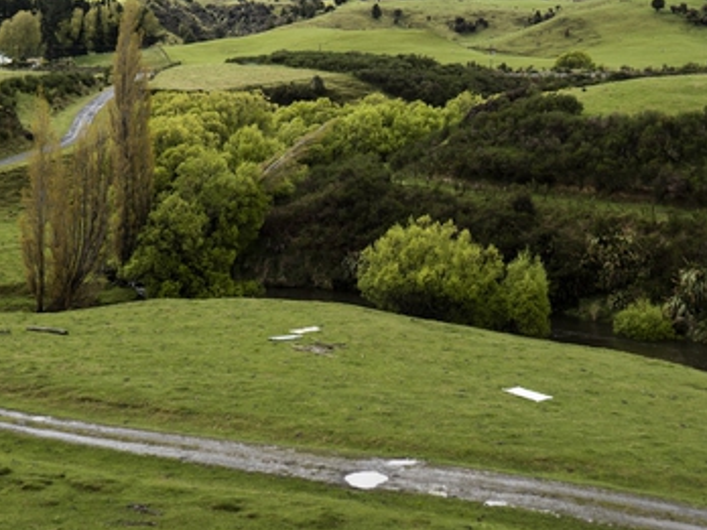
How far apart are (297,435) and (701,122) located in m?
54.9

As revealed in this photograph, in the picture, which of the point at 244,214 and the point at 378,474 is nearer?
the point at 378,474

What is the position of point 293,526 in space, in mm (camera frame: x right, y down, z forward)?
(-1701, 7421, 23705)

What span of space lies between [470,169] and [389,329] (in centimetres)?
3663

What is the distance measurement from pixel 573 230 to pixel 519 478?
39.8 metres

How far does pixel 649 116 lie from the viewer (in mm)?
73366

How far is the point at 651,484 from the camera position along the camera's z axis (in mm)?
27575

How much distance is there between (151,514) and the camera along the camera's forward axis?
24482 mm

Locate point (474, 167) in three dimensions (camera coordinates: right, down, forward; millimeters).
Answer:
(11565, -9374, 78071)

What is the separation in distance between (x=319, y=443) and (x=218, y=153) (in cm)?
4703

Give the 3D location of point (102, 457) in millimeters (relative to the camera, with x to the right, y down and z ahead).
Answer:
(-8685, 6653, 28768)

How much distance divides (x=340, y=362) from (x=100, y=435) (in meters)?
12.0

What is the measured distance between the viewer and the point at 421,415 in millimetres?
32514

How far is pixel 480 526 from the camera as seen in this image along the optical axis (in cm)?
2399

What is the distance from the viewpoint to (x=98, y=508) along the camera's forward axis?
24.9 m

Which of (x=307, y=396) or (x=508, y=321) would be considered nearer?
(x=307, y=396)

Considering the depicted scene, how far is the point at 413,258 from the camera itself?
56.0 m

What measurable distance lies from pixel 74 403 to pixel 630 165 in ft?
173

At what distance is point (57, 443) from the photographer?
29866mm

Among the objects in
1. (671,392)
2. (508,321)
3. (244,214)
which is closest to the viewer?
(671,392)

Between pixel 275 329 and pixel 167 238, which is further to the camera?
pixel 167 238

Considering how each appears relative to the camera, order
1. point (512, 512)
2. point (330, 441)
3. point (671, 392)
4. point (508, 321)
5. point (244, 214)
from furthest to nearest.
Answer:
1. point (244, 214)
2. point (508, 321)
3. point (671, 392)
4. point (330, 441)
5. point (512, 512)

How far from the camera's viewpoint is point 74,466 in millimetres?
28069
